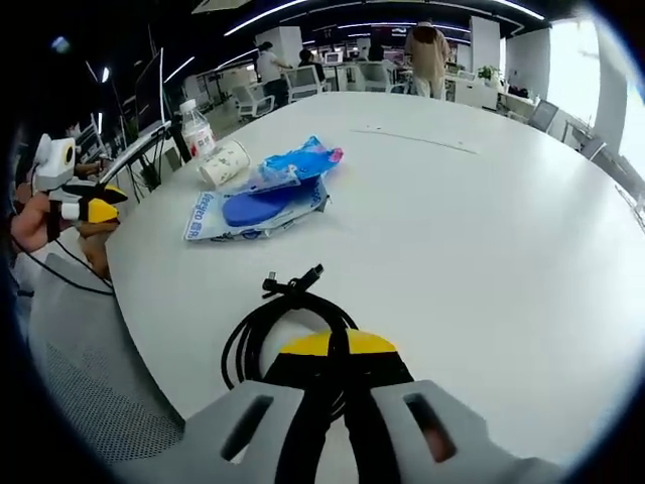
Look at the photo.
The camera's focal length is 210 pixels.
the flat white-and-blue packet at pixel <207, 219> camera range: 0.273 metres.
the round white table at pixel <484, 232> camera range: 0.205 metres.
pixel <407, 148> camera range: 0.364 metres.
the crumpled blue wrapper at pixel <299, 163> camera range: 0.298 metres.
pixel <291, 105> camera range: 0.796 metres.
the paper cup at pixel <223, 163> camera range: 0.325 metres.
